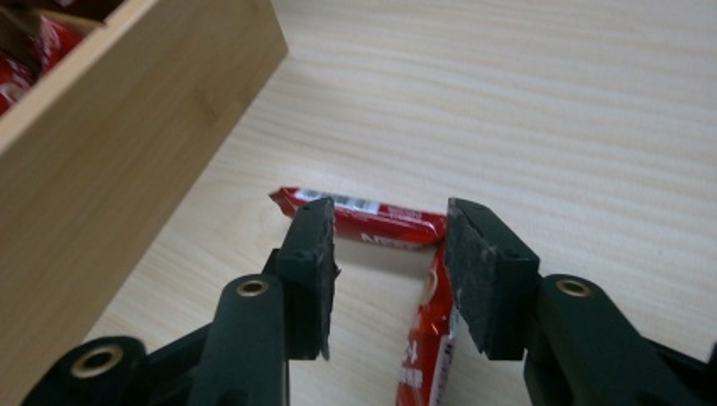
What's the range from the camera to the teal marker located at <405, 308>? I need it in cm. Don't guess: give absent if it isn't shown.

absent

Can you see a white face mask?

no

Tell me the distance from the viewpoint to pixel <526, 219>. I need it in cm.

15.5cm

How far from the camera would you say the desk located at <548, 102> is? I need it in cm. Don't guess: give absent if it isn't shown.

18.3cm

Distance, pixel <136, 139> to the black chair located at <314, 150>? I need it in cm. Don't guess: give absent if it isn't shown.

absent

